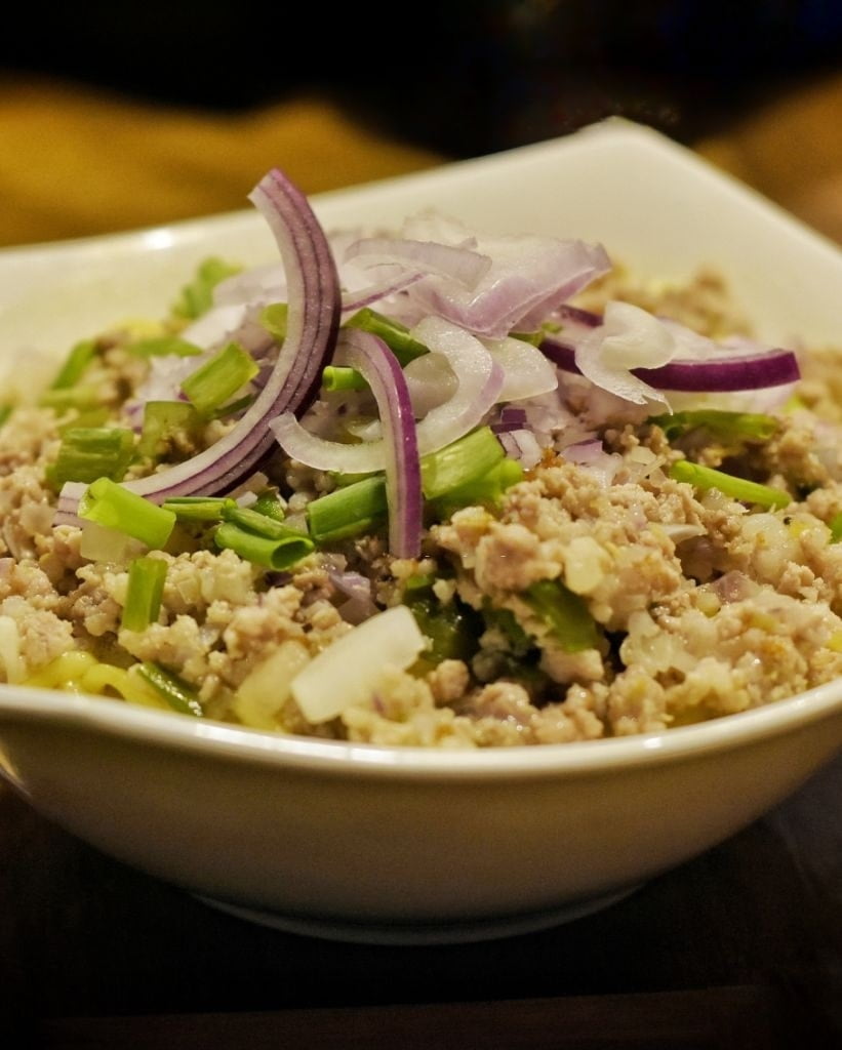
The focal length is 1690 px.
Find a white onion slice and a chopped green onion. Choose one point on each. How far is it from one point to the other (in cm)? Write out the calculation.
White onion slice: at (357, 663), depth ~ 24.9 cm
Chopped green onion: at (718, 425), depth ~ 30.6 cm
Offset in the image plane ~ 7.4 cm
Depth offset = 30.6 - 24.9 = 5.7 cm
Total distance = sqrt(offset in the image plane**2 + depth offset**2) = sqrt(7.4**2 + 5.7**2) = 9.3 cm
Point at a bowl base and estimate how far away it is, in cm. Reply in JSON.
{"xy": [423, 927], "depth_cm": 26.1}
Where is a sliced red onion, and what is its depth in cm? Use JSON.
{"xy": [290, 358], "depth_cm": 28.7}
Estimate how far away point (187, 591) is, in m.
0.266
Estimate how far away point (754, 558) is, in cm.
28.1
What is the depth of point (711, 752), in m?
0.233
